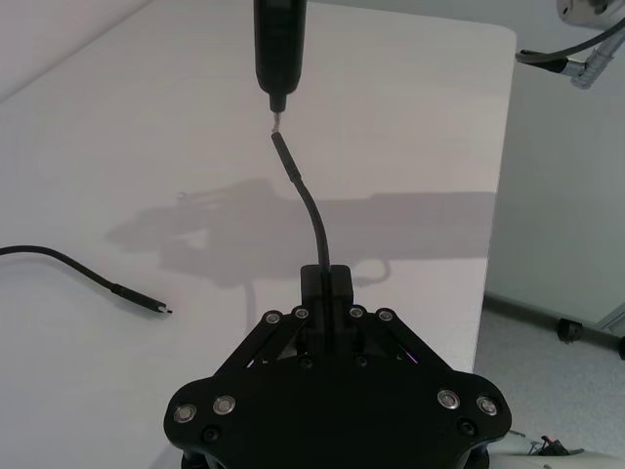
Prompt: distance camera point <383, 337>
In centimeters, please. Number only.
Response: 14.4

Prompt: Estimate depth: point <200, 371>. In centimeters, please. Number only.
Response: 21.7

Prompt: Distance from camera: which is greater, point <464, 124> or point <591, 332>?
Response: point <591, 332>

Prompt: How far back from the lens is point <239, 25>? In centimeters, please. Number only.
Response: 60.0

